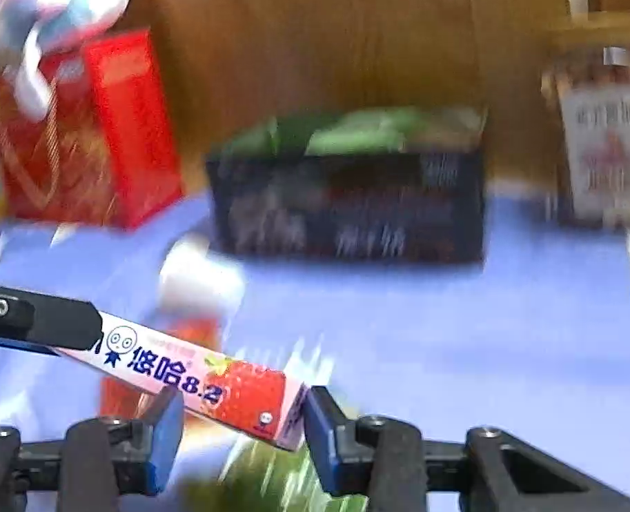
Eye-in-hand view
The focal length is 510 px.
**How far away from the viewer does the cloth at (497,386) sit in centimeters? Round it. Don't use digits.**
Twenty-two centimetres.

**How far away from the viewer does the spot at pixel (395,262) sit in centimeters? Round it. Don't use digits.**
Thirty-four centimetres.

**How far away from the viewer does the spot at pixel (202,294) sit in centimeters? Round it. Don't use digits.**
Twenty-nine centimetres.

